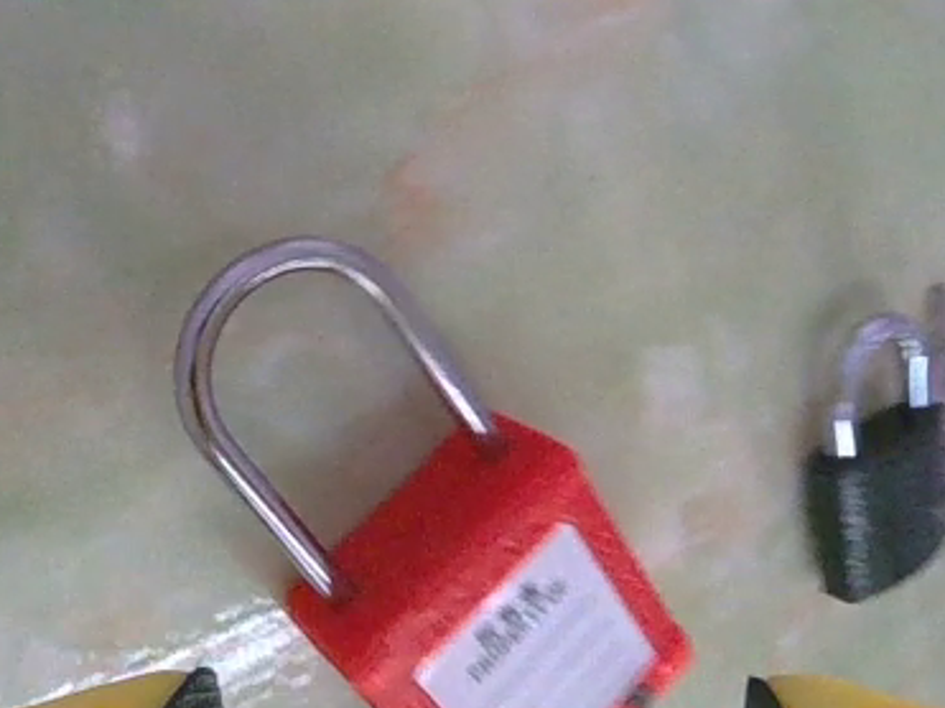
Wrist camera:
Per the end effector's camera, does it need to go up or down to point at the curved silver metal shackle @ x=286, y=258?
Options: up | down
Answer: up
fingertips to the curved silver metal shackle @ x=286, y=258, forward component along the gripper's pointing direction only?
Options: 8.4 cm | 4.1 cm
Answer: 4.1 cm
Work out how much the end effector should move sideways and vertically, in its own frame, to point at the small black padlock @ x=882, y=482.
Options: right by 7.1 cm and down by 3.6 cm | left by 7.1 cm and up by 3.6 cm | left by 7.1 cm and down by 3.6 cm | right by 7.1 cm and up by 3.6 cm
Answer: right by 7.1 cm and down by 3.6 cm
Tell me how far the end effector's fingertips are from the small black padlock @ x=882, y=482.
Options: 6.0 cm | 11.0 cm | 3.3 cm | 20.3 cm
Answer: 11.0 cm
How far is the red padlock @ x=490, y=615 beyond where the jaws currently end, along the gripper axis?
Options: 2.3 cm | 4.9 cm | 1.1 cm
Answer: 2.3 cm
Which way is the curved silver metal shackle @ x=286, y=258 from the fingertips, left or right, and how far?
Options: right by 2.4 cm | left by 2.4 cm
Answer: left by 2.4 cm
